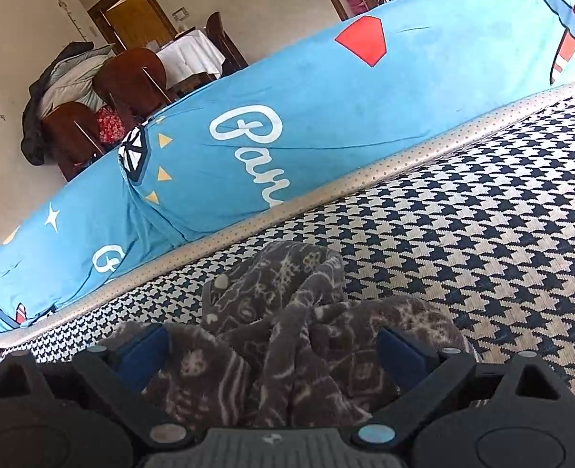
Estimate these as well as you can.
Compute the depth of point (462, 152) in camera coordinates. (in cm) 35.7 centimeters.
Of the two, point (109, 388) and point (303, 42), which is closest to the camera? Point (109, 388).
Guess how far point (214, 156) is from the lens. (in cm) 42.9 centimeters.
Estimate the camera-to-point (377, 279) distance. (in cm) 28.6 centimeters.
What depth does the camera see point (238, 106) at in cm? 40.6 centimeters.
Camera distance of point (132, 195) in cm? 45.2 centimeters.
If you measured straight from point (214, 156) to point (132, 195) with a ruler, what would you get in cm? 13.2 centimeters.
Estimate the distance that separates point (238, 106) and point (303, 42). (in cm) 11.4 centimeters.
